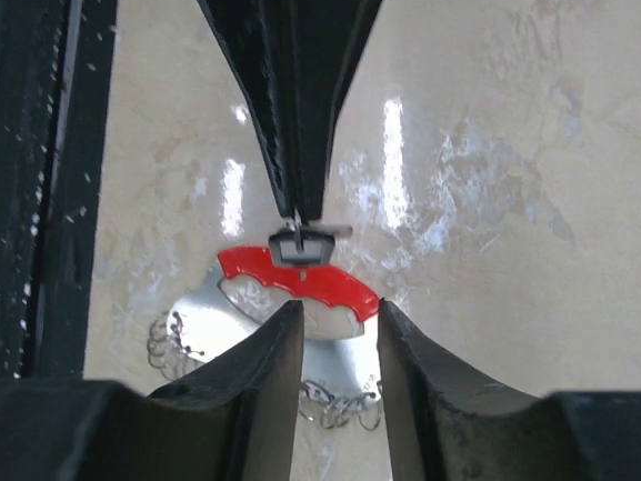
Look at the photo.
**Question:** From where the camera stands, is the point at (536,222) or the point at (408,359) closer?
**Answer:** The point at (408,359), I think.

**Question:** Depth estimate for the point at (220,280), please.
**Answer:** Around 30.5 centimeters.

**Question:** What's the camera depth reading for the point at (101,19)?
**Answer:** The camera is 35.6 centimeters from the point at (101,19).

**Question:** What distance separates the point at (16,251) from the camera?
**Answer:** Estimated at 31.2 centimeters.

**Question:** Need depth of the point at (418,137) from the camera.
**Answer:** About 32.0 centimeters from the camera.

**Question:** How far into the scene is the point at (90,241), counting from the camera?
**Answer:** I'd estimate 32.0 centimeters.

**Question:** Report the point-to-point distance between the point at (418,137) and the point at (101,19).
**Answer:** 26.5 centimeters or so.

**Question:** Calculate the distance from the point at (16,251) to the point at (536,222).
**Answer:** The distance is about 36.6 centimeters.

